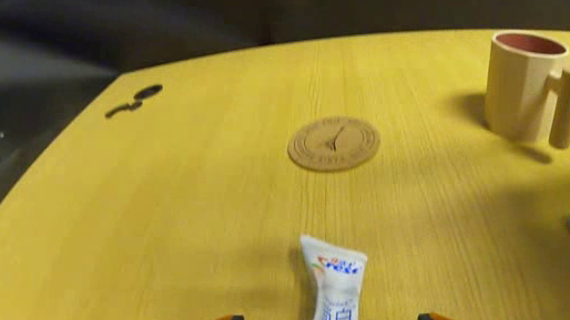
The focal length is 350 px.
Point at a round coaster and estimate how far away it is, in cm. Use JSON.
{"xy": [333, 144], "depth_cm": 34.5}
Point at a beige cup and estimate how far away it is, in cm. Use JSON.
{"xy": [535, 78], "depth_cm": 26.3}
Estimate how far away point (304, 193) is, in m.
0.298
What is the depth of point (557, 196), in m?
0.254
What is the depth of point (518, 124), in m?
0.305
